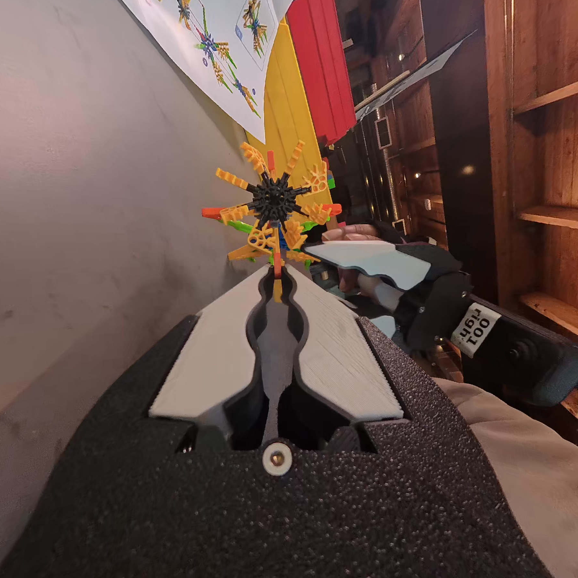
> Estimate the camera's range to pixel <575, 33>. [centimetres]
260.2 centimetres
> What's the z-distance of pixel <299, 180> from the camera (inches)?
16.5 inches
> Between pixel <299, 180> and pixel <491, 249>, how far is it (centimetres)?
445.9 centimetres
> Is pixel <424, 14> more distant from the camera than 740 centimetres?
no
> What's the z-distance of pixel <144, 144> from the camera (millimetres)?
151 millimetres
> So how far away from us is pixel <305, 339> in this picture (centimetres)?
9.5 centimetres
